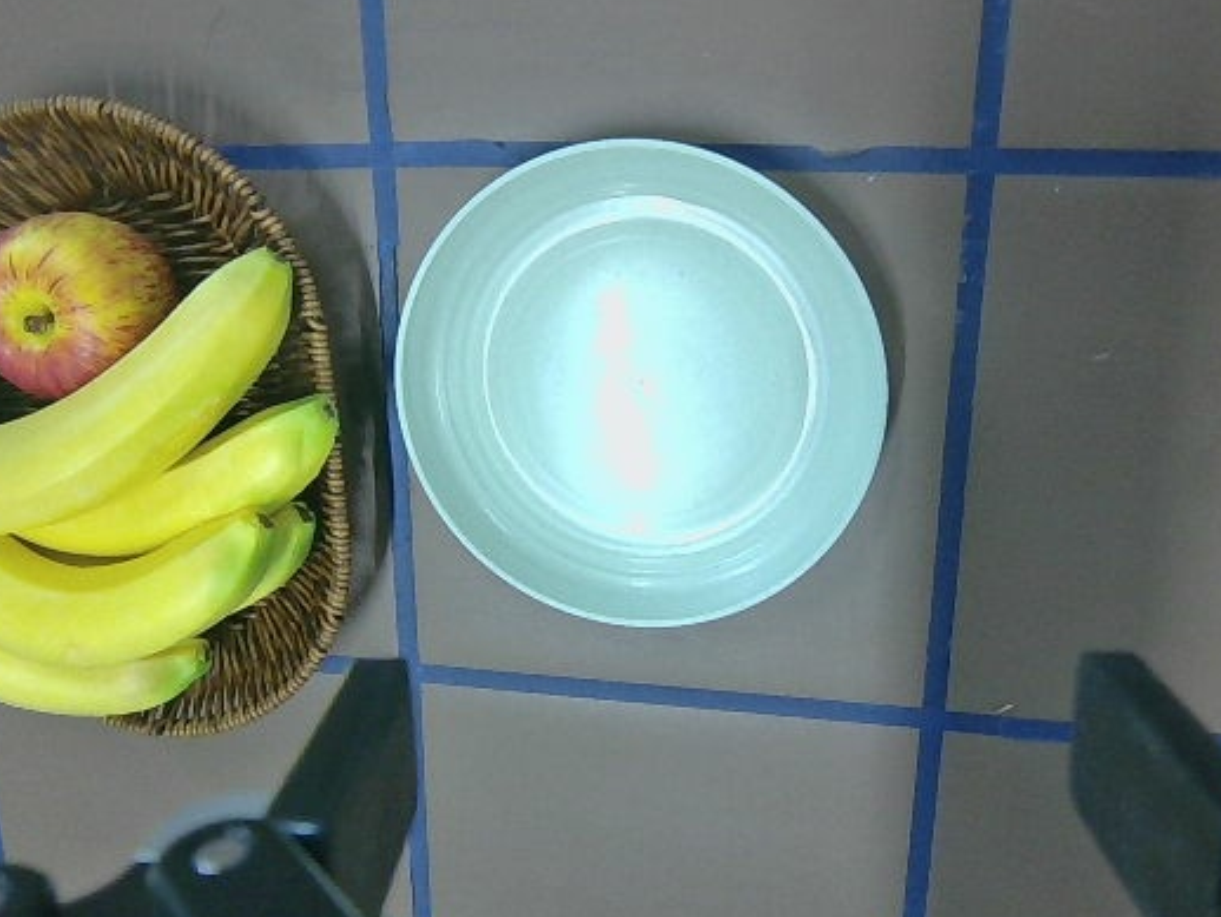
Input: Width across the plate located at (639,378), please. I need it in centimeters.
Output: 19.7 cm
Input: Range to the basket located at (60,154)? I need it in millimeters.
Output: 450 mm
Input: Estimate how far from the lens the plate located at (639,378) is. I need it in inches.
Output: 17.8 in
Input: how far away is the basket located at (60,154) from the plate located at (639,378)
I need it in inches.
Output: 10.0 in
